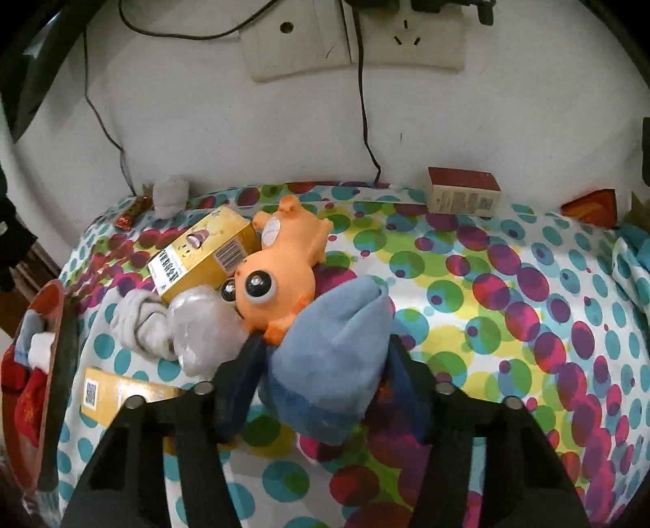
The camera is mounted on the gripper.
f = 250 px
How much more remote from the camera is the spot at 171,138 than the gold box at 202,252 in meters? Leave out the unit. 0.089
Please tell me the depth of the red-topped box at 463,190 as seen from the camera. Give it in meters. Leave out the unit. 0.163
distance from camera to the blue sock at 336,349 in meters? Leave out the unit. 0.092
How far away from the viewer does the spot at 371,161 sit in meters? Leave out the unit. 0.213
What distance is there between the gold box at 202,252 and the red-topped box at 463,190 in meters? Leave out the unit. 0.198
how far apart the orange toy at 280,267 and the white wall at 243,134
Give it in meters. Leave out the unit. 0.190
